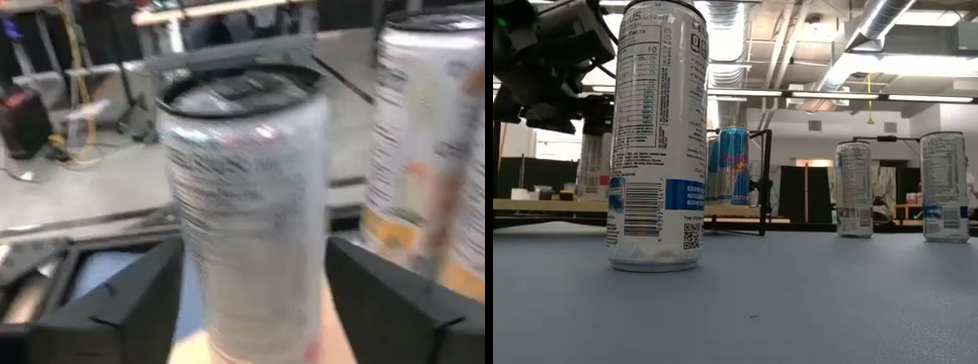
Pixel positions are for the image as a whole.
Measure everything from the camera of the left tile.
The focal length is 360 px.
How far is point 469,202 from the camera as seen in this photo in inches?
6.83

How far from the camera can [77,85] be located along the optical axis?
2879mm

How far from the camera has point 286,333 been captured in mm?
129

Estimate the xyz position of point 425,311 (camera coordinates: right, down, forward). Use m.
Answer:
(0.032, 0.022, 0.063)

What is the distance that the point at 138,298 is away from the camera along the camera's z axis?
65 mm

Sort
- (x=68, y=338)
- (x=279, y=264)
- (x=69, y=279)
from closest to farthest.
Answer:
(x=68, y=338) → (x=279, y=264) → (x=69, y=279)

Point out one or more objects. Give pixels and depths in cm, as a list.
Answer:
- silver can (244, 210): 10.2 cm

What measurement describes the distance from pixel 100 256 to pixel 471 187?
31.9 cm

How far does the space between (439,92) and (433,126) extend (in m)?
0.018

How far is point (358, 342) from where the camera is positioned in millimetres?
85

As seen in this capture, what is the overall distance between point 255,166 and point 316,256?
0.045 meters

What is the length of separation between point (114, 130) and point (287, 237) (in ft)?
9.441

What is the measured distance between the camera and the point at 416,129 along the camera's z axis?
0.626ft

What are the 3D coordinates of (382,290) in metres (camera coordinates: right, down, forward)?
(0.028, 0.022, 0.074)

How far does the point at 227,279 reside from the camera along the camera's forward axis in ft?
0.383

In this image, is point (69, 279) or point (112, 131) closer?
point (69, 279)

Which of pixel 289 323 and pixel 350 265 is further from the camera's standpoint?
pixel 289 323

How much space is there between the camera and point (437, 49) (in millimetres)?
170
